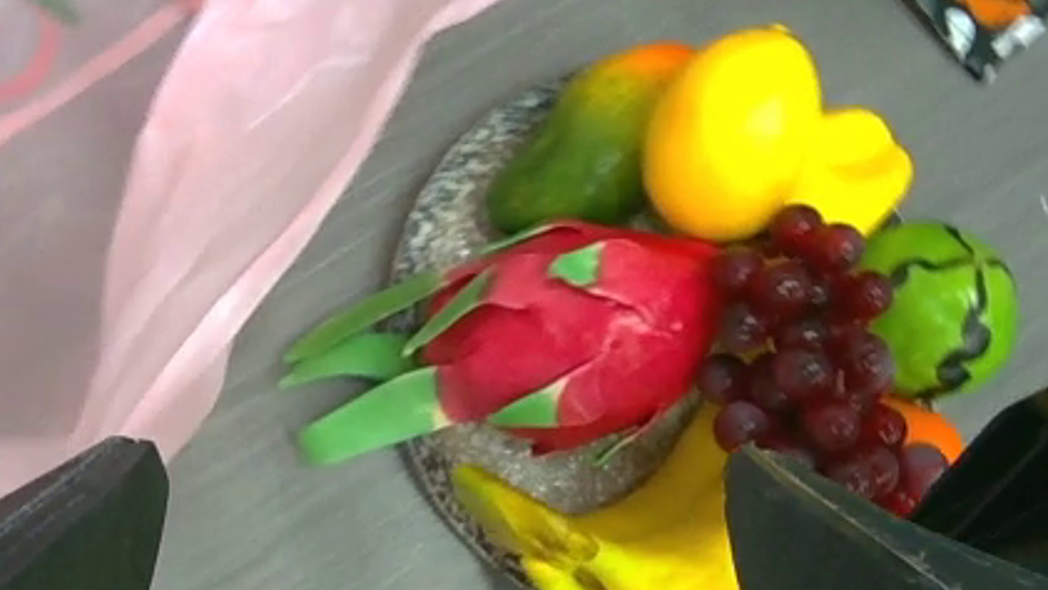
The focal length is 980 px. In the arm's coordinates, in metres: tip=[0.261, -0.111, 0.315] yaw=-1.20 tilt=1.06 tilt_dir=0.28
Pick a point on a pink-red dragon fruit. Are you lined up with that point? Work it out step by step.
Pink-red dragon fruit: at (566, 334)
Where the gripper would land if lowered vertically: (343, 491)
Offset right in the picture: about 0.077 m
Offset up in the picture: about 0.056 m
Picture right, in the arm's axes = (cos(yaw), sin(yaw)) = (cos(-1.20), sin(-1.20)) = (0.362, -0.932)
Picture up, in the arm's axes = (-sin(yaw), cos(yaw)) = (0.932, 0.362)
Move = offset right * picture right + offset up * picture up = 0.077 * (0.362, -0.932) + 0.056 * (0.932, 0.362) = (0.080, -0.051) m
New position = tip + move = (0.261, -0.111) + (0.080, -0.051) = (0.341, -0.162) m
Length of the move = sqrt(0.080^2 + (-0.051)^2) = 0.095 m
Lined up (within 0.02 m)? 0.095 >= 0.02, so no
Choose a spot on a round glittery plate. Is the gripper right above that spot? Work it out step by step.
Round glittery plate: at (449, 232)
Where the gripper would land if lowered vertically: (343, 491)
Offset right in the picture: about 0.046 m
Offset up in the picture: about 0.117 m
Picture right, in the arm's axes = (cos(yaw), sin(yaw)) = (cos(-1.20), sin(-1.20)) = (0.362, -0.932)
Picture up, in the arm's axes = (-sin(yaw), cos(yaw)) = (0.932, 0.362)
Move = offset right * picture right + offset up * picture up = 0.046 * (0.362, -0.932) + 0.117 * (0.932, 0.362) = (0.126, -0.001) m
New position = tip + move = (0.261, -0.111) + (0.126, -0.001) = (0.387, -0.112) m
Length of the move = sqrt(0.126^2 + (-0.001)^2) = 0.126 m
Lined up (within 0.02 m)? 0.126 >= 0.02, so no
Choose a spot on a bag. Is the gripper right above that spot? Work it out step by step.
Bag: at (51, 23)
Where the gripper would land if lowered vertically: (343, 491)
Offset right in the picture: about -0.137 m
Offset up in the picture: about 0.209 m
Picture right, in the arm's axes = (cos(yaw), sin(yaw)) = (cos(-1.20), sin(-1.20)) = (0.362, -0.932)
Picture up, in the arm's axes = (-sin(yaw), cos(yaw)) = (0.932, 0.362)
Move = offset right * picture right + offset up * picture up = -0.137 * (0.362, -0.932) + 0.209 * (0.932, 0.362) = (0.145, 0.203) m
New position = tip + move = (0.261, -0.111) + (0.145, 0.203) = (0.406, 0.092) m
Length of the move = sqrt(0.145^2 + 0.203^2) = 0.249 m
Lined up (within 0.02 m)? 0.249 >= 0.02, so no
